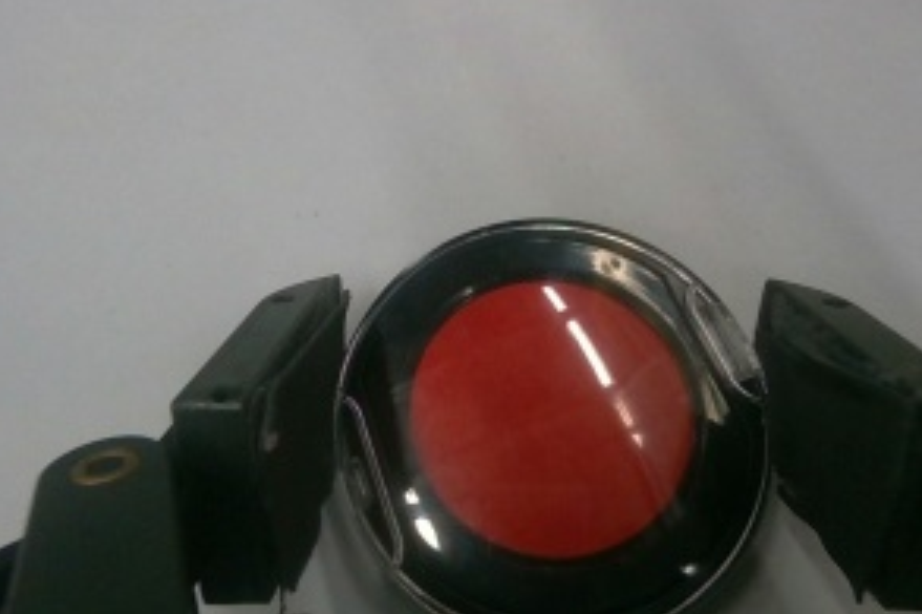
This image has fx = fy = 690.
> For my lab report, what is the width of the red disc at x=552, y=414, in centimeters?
3.3
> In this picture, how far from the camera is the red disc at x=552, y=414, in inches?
3.3
